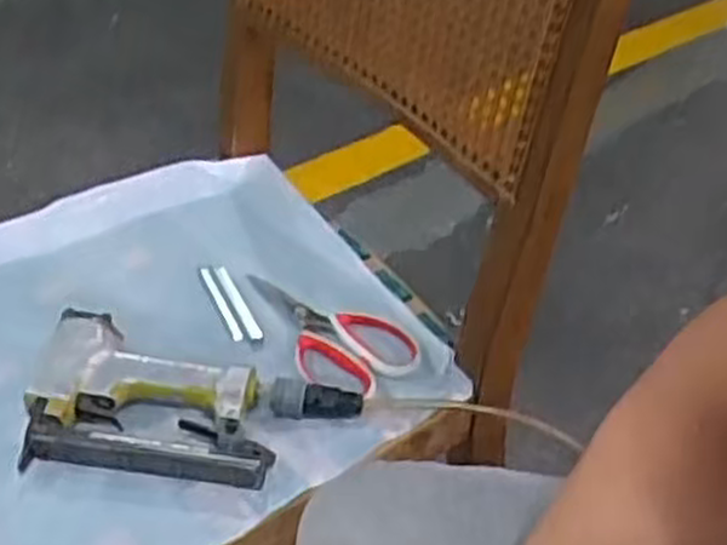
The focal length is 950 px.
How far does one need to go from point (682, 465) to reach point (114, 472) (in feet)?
1.442

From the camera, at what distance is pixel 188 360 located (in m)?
0.770

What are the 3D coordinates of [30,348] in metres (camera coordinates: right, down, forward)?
(-0.286, 0.065, 0.832)

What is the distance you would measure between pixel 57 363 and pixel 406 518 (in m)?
0.341

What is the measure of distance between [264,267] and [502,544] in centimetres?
41.1

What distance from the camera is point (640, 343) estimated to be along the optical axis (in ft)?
4.658

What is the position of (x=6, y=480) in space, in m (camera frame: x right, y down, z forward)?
(-0.262, 0.153, 0.711)

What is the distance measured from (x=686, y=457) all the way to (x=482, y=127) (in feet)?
1.086

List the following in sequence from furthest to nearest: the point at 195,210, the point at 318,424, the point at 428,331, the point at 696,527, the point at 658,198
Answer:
the point at 658,198
the point at 195,210
the point at 428,331
the point at 318,424
the point at 696,527

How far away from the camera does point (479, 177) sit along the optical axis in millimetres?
727

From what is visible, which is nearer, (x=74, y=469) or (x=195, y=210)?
(x=74, y=469)

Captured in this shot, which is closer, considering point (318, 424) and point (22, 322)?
point (318, 424)

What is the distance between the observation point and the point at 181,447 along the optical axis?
709 millimetres

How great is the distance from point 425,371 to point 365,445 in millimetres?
93

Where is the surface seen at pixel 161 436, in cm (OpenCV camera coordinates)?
(-15.4, 12.5, 73.4)

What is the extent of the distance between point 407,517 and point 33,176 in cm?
131.7

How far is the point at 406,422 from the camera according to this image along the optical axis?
0.755 meters

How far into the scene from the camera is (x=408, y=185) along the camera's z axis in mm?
1702

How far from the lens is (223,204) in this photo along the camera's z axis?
0.950m

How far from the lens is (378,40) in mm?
785

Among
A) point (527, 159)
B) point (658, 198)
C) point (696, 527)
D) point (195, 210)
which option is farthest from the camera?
point (658, 198)

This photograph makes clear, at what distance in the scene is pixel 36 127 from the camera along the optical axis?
1651 mm

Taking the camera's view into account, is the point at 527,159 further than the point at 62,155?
No
